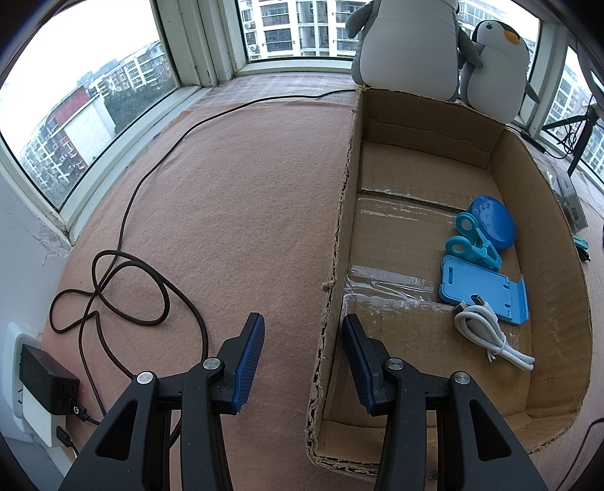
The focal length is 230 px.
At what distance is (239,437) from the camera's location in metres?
0.104

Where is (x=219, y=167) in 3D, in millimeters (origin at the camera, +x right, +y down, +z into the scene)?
(-85, -92, 215)

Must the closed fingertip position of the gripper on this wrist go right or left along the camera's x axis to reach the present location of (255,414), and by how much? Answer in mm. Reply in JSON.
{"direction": "left", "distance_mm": 27}

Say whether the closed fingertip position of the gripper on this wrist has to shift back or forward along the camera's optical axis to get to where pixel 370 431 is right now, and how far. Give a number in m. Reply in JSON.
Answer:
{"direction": "back", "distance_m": 0.034}

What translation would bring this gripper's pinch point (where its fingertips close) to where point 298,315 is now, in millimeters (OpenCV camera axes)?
(-2, 0, 9)

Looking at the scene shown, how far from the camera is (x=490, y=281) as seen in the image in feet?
0.408

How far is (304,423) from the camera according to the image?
0.107 meters

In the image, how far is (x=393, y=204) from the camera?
0.169m

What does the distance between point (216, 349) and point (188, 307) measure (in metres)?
0.038

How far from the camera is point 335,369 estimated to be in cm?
11.7

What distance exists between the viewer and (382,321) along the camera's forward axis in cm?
12.8

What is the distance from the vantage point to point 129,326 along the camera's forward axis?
13.9 centimetres

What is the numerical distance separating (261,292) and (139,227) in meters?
0.150

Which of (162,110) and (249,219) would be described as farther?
(162,110)

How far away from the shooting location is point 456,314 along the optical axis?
0.120 metres

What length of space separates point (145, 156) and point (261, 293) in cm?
28.1

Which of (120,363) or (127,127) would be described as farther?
(127,127)

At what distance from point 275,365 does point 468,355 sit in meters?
0.121

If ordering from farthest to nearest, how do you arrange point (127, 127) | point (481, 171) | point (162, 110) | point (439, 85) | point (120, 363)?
point (162, 110) → point (127, 127) → point (439, 85) → point (481, 171) → point (120, 363)

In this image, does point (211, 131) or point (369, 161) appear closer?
point (369, 161)

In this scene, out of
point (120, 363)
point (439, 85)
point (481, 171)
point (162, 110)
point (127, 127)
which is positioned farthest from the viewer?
point (162, 110)

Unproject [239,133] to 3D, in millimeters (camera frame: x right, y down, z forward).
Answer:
(-75, -148, 244)

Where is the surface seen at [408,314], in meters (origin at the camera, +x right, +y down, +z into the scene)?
(0.064, 0.034, 0.128)

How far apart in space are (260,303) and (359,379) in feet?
0.271

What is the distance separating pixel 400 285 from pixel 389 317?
23mm

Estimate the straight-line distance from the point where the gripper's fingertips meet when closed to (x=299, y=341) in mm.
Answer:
15

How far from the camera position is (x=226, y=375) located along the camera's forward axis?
74 millimetres
